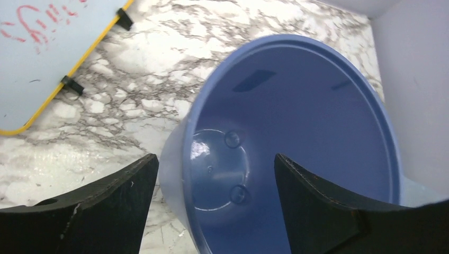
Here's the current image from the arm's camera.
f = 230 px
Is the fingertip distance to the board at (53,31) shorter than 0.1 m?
No.
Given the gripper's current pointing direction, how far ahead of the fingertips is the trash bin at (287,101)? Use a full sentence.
The forward offset of the trash bin at (287,101) from the gripper's fingertips along the gripper's pointing direction is 15.5 cm.
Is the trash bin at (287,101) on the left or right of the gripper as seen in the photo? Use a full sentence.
Aligning the TCP with the trash bin at (287,101) requires a shift to the right.
